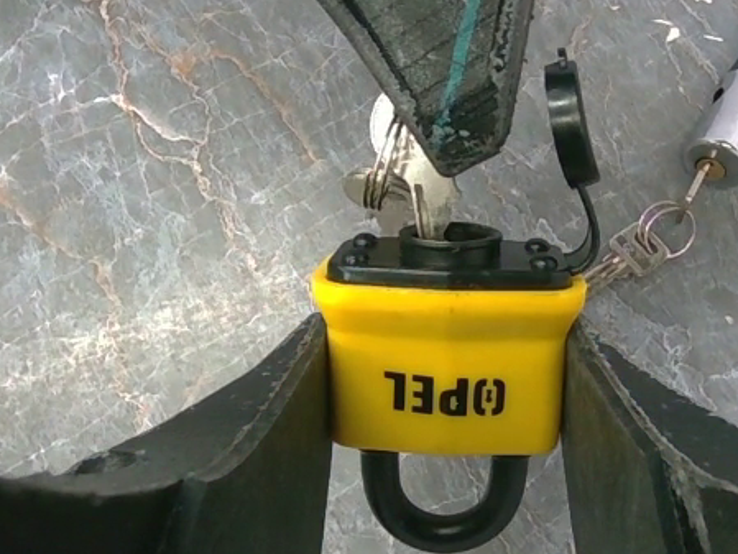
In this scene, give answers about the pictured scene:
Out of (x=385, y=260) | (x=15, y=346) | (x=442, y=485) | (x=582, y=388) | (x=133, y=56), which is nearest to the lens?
(x=582, y=388)

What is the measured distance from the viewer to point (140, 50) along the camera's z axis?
28.5 centimetres

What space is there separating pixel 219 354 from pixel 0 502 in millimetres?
206

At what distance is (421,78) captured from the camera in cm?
11.7

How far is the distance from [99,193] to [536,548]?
19.5 centimetres

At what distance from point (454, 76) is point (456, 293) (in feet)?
0.120

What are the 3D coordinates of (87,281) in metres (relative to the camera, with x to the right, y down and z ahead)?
(-0.095, 0.001, 0.258)

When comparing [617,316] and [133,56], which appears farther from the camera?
[133,56]

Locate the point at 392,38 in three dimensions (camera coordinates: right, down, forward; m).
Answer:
(0.004, -0.039, 0.116)

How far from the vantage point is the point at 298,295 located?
253 mm

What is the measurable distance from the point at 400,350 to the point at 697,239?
0.174 metres

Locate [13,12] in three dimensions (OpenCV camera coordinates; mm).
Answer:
(-138, -104, 292)

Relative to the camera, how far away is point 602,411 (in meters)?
0.096

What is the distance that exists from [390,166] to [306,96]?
6.11 inches

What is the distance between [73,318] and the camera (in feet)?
0.835

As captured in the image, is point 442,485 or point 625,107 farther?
point 625,107

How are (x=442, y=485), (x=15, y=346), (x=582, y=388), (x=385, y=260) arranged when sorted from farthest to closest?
(x=15, y=346) → (x=442, y=485) → (x=385, y=260) → (x=582, y=388)

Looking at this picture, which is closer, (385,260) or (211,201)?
(385,260)

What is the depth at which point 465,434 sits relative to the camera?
0.130 m

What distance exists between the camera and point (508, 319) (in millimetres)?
121

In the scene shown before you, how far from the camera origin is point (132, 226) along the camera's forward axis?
0.263m

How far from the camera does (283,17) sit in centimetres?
28.7

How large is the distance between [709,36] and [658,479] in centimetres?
26.6
